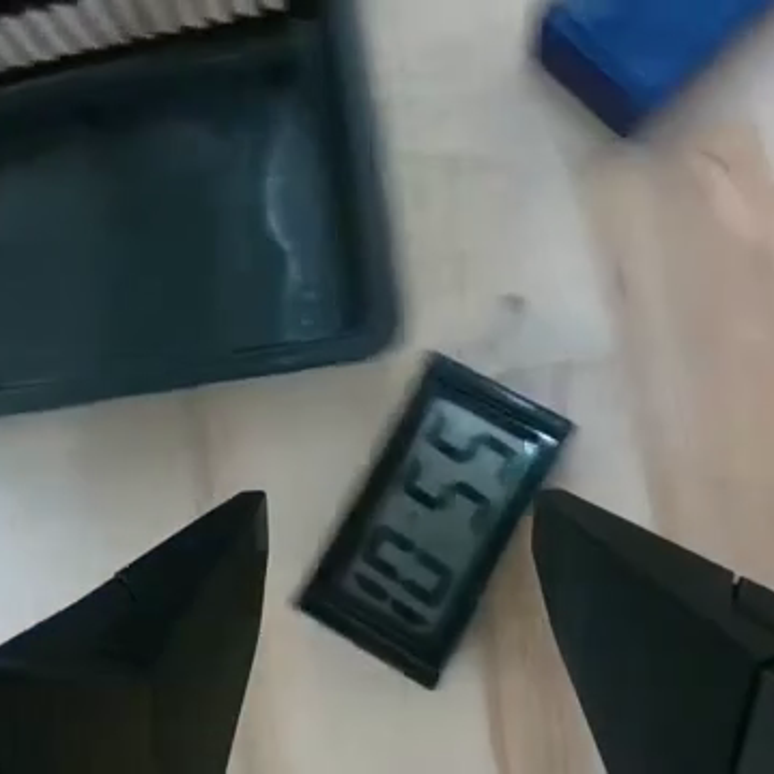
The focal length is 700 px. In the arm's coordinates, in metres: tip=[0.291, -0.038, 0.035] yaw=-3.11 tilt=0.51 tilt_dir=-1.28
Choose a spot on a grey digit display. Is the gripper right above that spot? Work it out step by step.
Grey digit display: pixel (433, 523)
Going straight down, the gripper lands at: (417, 510)
Error right in the picture ≈ 0.003 m
Error up in the picture ≈ -0.003 m
Picture right, in the arm's axes = (cos(yaw), sin(yaw)) = (cos(-3.11), sin(-3.11)) = (-1.000, -0.032)
Picture up, in the arm's axes = (-sin(yaw), cos(yaw)) = (0.032, -1.000)
Move = error right × picture right + error up × picture up = 0.003 × (-1.000, -0.032) + (-0.003) × (0.032, -1.000) = (-0.003, 0.003) m
New position = tip + move = (0.291, -0.038) + (-0.003, 0.003) = (0.288, -0.035) m
Distance to move = √((-0.003)² + 0.003²) = 0.004 m
Lined up (within 0.02 m)? 0.004 < 0.02, so yes
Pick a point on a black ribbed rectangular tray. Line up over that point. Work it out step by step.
Black ribbed rectangular tray: pixel (99, 237)
Going straight down, the gripper lands at: (417, 510)
Error right in the picture ≈ -0.079 m
Error up in the picture ≈ 0.068 m
Picture right, in the arm's axes = (cos(yaw), sin(yaw)) = (cos(-3.11), sin(-3.11)) = (-1.000, -0.032)
Picture up, in the arm's axes = (-sin(yaw), cos(yaw)) = (0.032, -1.000)
Move = error right × picture right + error up × picture up = -0.079 × (-1.000, -0.032) + 0.068 × (0.032, -1.000) = (0.081, -0.065) m
New position = tip + move = (0.291, -0.038) + (0.081, -0.065) = (0.372, -0.103) m
Distance to move = √(0.081² + (-0.065)²) = 0.104 m
Lined up to begin with (within 0.02 m)? 0.104 ≥ 0.02, so no
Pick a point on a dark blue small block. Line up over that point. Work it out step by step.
Dark blue small block: pixel (641, 48)
Going straight down, the gripper lands at: (417, 510)
Error right in the picture ≈ 0.050 m
Error up in the picture ≈ 0.096 m
Picture right, in the arm's axes = (cos(yaw), sin(yaw)) = (cos(-3.11), sin(-3.11)) = (-1.000, -0.032)
Picture up, in the arm's axes = (-sin(yaw), cos(yaw)) = (0.032, -1.000)
Move = error right × picture right + error up × picture up = 0.050 × (-1.000, -0.032) + 0.096 × (0.032, -1.000) = (-0.047, -0.098) m
New position = tip + move = (0.291, -0.038) + (-0.047, -0.098) = (0.244, -0.136) m
Distance to move = √((-0.047)² + (-0.098)²) = 0.109 m
Lined up to begin with (within 0.02 m)? 0.109 ≥ 0.02, so no
